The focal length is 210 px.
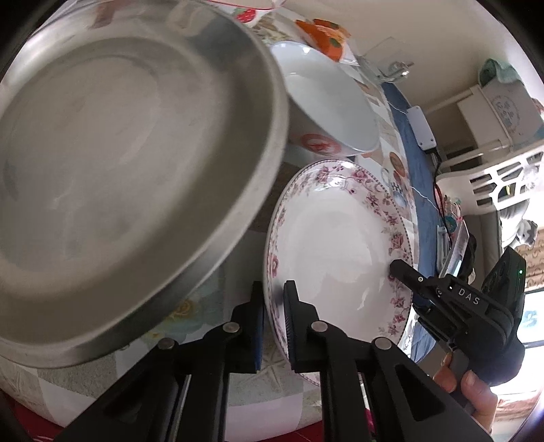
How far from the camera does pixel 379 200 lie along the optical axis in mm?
183

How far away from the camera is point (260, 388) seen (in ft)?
0.381

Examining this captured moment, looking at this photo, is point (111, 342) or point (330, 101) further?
point (330, 101)

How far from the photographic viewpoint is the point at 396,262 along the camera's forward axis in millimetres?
185

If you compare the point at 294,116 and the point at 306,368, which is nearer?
the point at 306,368

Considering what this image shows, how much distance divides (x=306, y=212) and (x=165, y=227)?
100 mm

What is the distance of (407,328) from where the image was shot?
0.225 meters

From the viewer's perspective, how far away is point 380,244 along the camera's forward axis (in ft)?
0.624

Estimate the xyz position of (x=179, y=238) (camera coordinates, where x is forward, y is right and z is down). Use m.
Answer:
(0.070, -0.033, 0.002)

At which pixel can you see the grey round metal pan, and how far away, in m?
[119,163], 0.078 m

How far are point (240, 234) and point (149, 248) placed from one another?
1.62 inches

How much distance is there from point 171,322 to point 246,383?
0.211 ft

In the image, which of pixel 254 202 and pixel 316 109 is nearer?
pixel 254 202

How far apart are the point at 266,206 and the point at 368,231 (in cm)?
10.6

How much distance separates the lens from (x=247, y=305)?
95 mm

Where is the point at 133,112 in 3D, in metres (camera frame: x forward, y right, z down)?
(0.080, -0.074, -0.065)

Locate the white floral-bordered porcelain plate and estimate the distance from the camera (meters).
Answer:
(333,245), 0.162 meters

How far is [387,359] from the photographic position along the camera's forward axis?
5.5cm

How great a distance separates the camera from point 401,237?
18.7 cm
